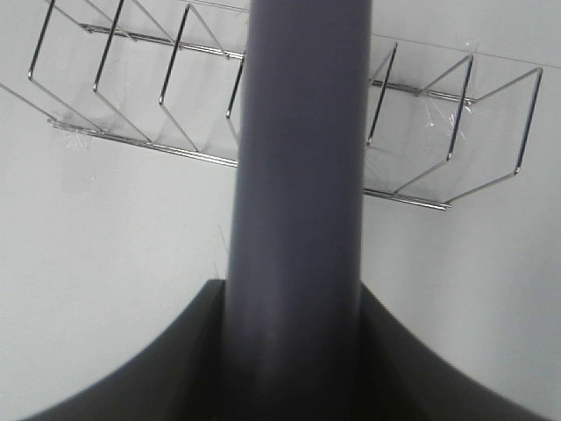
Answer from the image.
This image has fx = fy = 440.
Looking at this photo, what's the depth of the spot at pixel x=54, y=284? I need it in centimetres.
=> Somewhere near 32.1 cm.
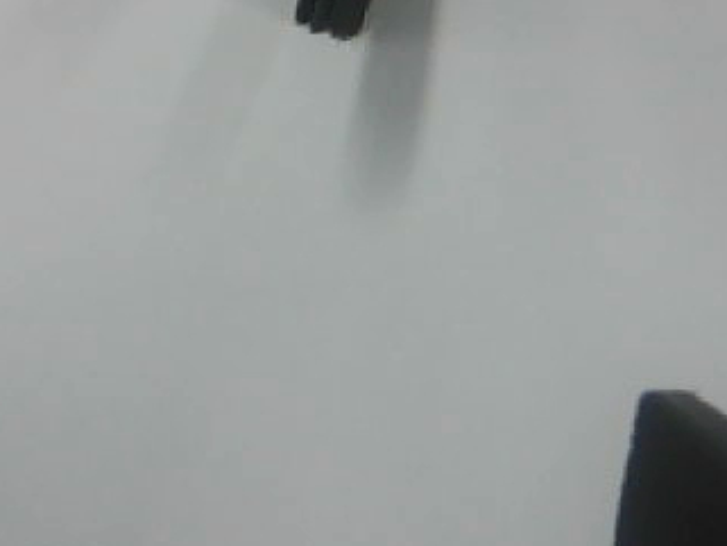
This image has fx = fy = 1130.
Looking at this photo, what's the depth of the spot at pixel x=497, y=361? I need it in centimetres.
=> Somewhere near 44.9 cm.
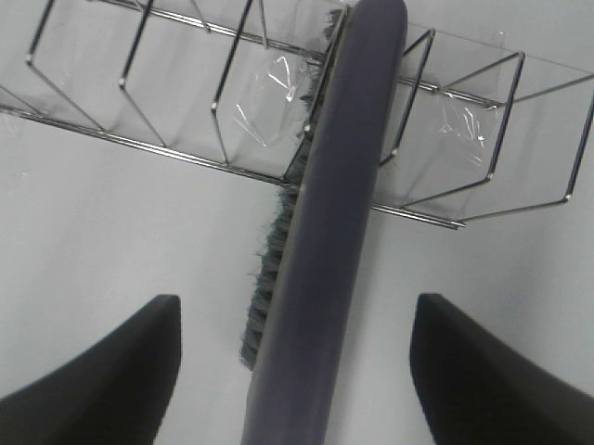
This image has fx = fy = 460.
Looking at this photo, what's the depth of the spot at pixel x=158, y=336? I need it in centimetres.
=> Somewhere near 10.4 cm.
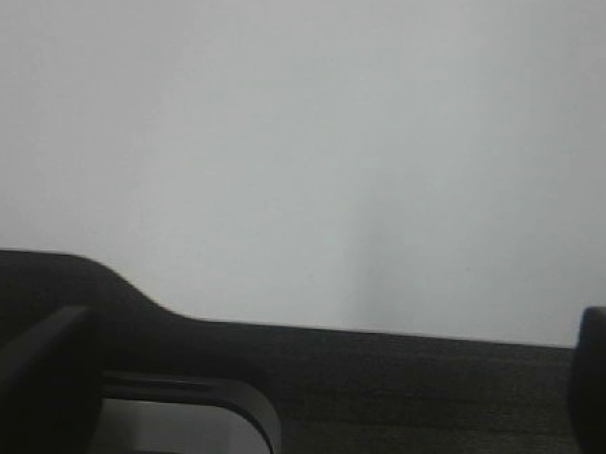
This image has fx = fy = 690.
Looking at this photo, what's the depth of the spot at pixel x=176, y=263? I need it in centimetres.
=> Somewhere near 30.8 cm.
